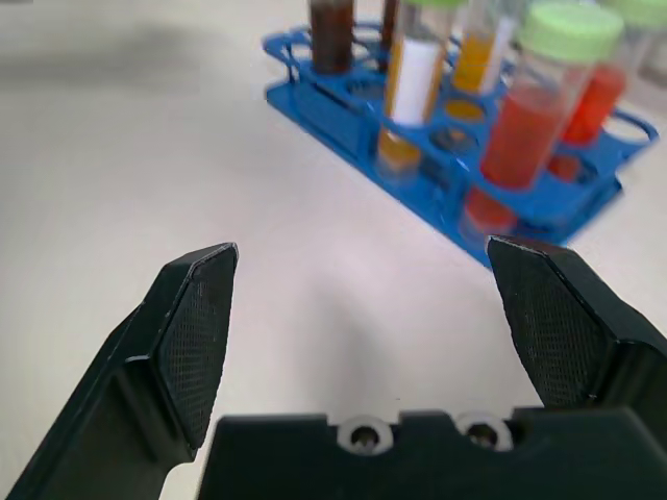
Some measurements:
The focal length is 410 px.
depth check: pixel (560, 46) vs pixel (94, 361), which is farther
Pixel (560, 46).
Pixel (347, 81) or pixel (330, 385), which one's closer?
Pixel (330, 385).
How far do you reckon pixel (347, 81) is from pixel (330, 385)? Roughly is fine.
0.19 m.
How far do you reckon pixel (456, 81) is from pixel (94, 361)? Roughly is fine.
0.27 m.
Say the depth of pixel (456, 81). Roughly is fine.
0.26 m.
